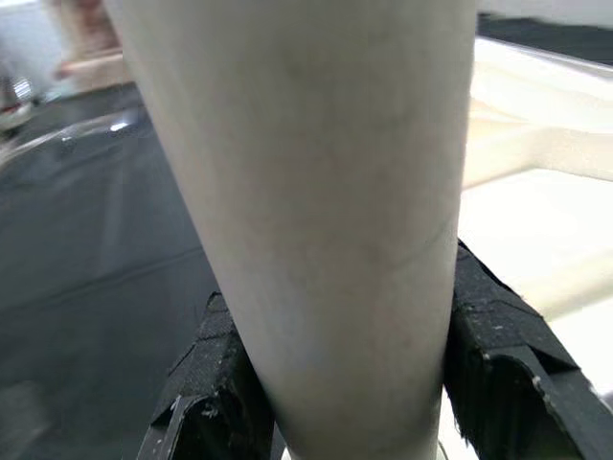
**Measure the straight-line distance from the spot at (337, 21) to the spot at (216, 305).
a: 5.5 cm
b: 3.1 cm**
a

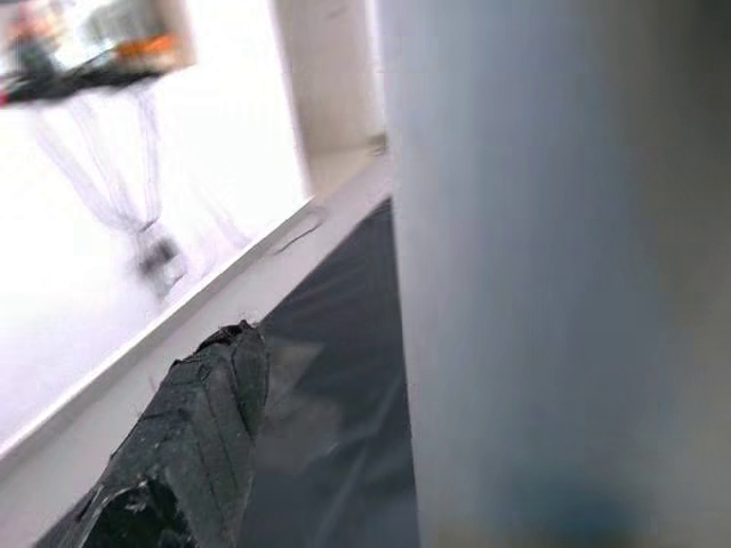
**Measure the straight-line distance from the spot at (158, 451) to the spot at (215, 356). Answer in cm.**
2.6 cm

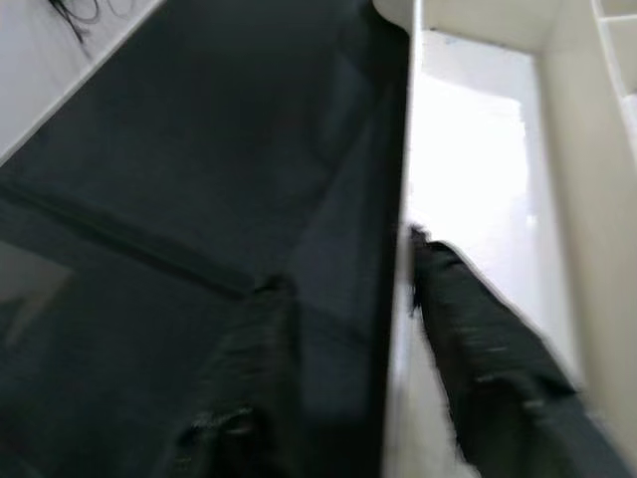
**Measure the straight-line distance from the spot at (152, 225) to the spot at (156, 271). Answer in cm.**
1.9 cm

